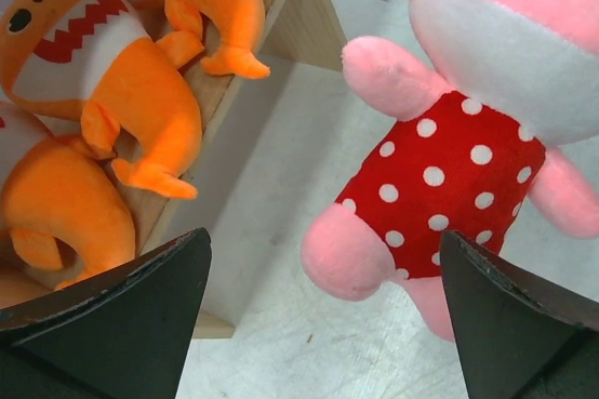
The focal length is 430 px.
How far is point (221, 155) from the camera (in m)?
0.612
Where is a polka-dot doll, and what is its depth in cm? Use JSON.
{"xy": [543, 25], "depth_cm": 13.4}
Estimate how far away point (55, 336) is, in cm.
6.9
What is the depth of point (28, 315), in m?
0.075
